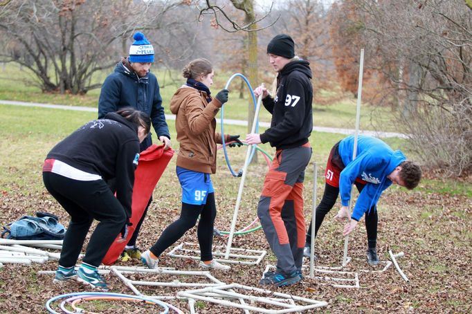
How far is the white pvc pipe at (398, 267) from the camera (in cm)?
1146.0
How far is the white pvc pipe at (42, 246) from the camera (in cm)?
1083.6
